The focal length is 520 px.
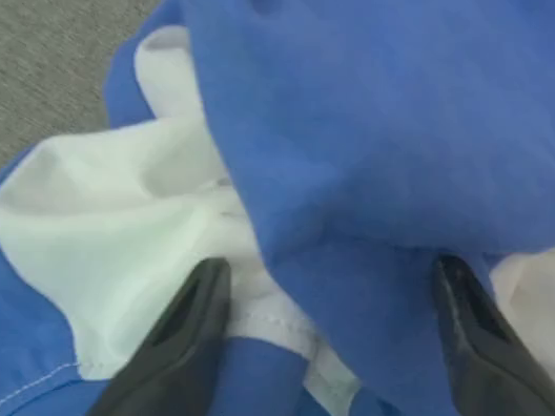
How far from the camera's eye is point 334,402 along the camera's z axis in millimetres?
122

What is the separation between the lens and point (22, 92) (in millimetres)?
193

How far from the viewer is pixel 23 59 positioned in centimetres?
19.7

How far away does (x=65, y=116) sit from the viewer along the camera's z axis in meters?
0.191

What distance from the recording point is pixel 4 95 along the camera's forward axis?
0.193m

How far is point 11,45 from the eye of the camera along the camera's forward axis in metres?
0.198
